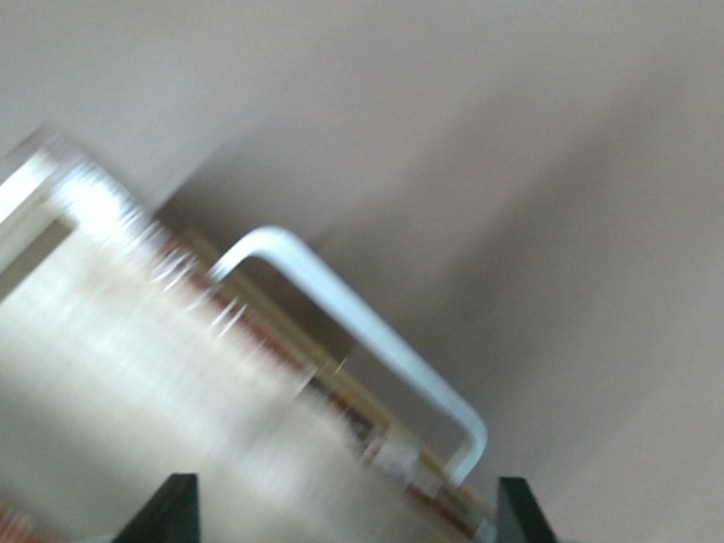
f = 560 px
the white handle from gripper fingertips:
8.3 inches
